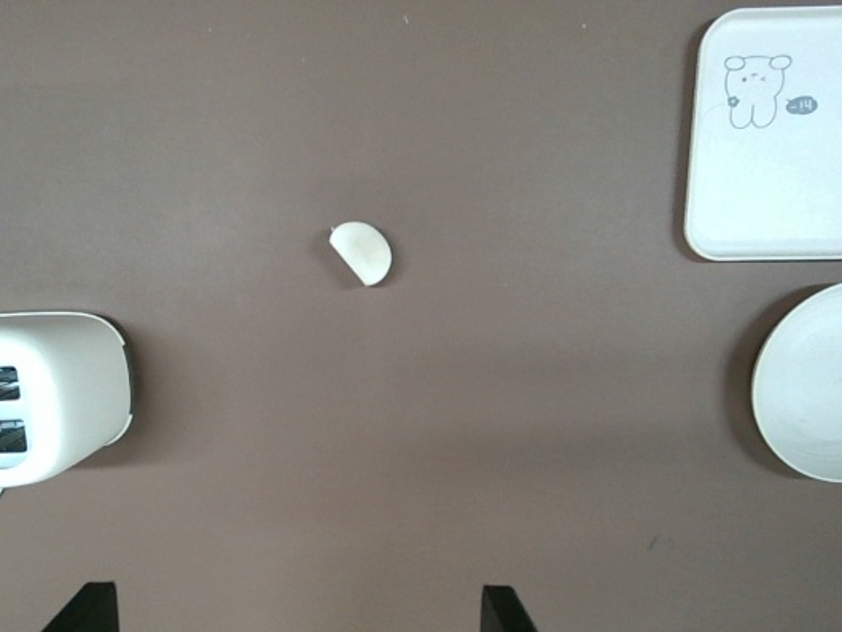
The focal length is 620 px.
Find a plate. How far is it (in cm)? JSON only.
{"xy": [798, 373], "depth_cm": 60.7}
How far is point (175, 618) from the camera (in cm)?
65.6
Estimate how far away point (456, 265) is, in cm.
59.4
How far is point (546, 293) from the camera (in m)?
0.598
